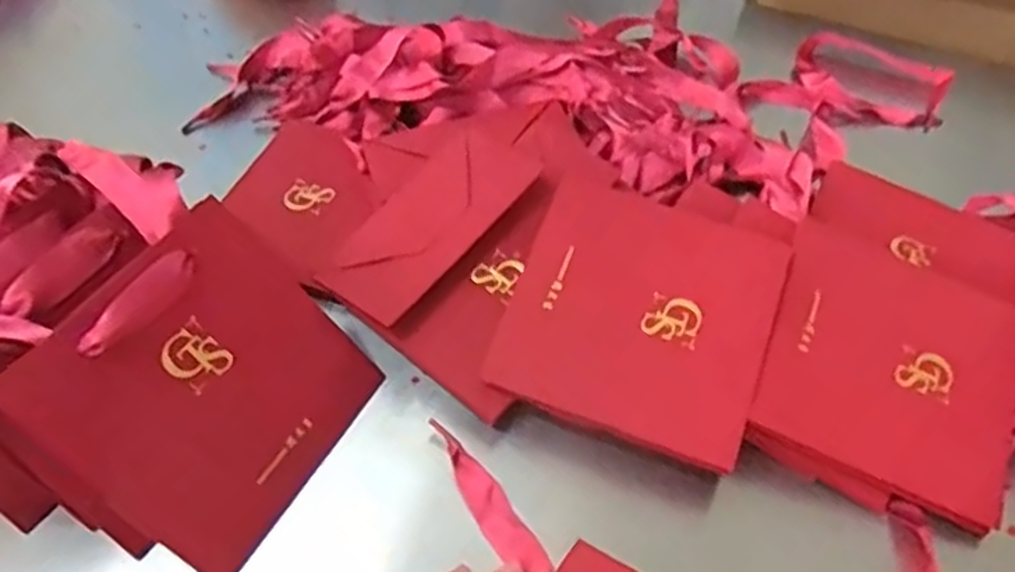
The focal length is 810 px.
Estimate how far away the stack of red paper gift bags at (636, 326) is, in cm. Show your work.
Edge pixels: (517, 282), (762, 363)
Physical size ≈ 14.3 cm
Size in pixels = sqrt((762 - 517)^2 + (363 - 282)^2) = 258 px
Depth = focal length * physical size / size in pixels = 810 * 14.3 / 258 = 44.9 cm
